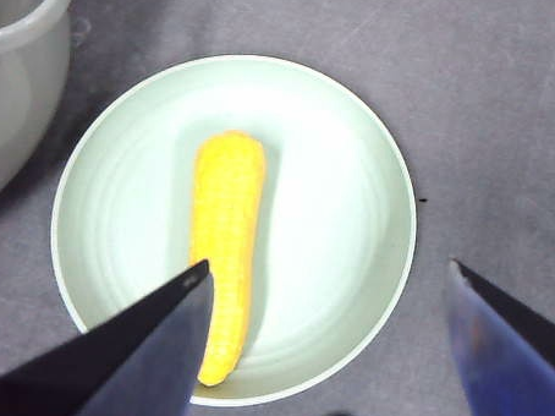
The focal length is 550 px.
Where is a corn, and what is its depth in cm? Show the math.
Pixel: (230, 244)
Edges: (215, 384), (232, 131)
Apparent size = √((232 − 215)² + (384 − 131)²) = 254 px
Physical size ≈ 13.4 cm
Depth = focal length × physical size / apparent size = 550 × 13.4 / 254 = 29.0 cm
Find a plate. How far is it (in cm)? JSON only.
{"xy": [334, 230], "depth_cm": 33.4}
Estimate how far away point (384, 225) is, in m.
0.33
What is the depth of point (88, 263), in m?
0.30
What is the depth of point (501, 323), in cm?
9.9
